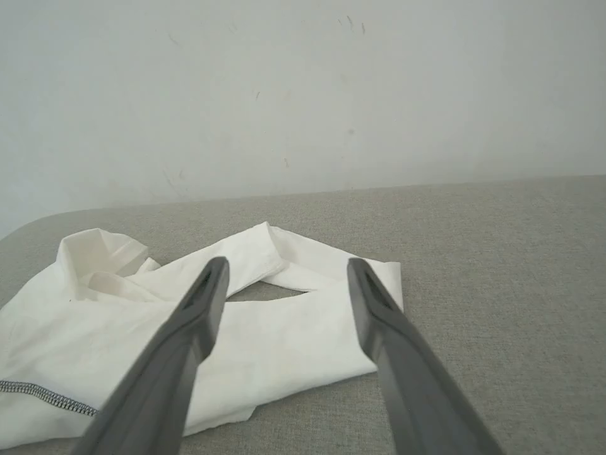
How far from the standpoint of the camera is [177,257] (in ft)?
1.18

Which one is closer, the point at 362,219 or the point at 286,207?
the point at 362,219

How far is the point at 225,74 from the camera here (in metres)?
0.52

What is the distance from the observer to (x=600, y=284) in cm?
26.1

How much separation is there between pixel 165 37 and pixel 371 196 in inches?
16.47

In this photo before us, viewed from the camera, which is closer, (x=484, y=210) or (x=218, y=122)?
(x=484, y=210)

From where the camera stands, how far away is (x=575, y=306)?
24.5 cm

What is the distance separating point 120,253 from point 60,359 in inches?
4.41

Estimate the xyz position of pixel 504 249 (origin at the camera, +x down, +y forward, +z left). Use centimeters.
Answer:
(2.1, 30.8, -19.5)

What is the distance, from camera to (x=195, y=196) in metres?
0.68

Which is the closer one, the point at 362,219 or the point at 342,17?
the point at 362,219

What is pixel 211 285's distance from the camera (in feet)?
0.30

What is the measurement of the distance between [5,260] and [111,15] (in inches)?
16.52

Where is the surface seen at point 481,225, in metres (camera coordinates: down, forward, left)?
(-0.002, 0.346, -0.193)

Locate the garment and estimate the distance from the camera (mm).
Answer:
[266, 335], 246 mm

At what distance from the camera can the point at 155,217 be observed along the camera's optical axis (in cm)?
47.4

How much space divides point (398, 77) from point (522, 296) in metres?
0.37

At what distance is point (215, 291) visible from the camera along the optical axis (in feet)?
0.30
